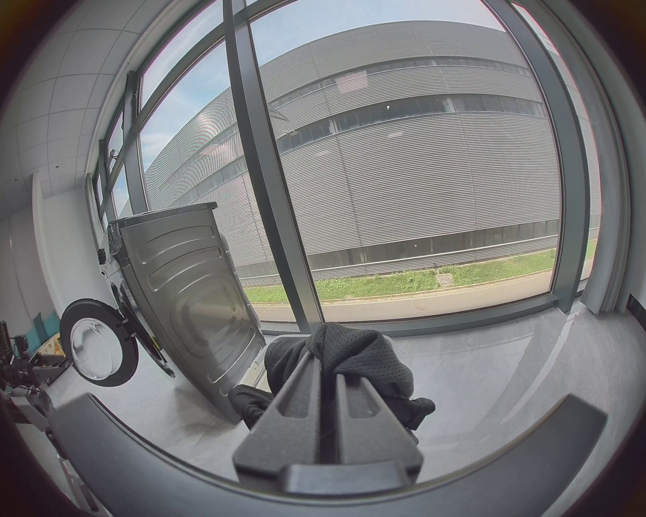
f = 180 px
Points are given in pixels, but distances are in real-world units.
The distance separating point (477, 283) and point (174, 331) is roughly 1243 mm.
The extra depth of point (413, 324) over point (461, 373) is 297 mm.
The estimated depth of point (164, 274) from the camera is 408 mm.
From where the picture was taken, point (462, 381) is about 474 mm away.
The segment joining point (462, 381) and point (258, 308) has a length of 1208 mm.
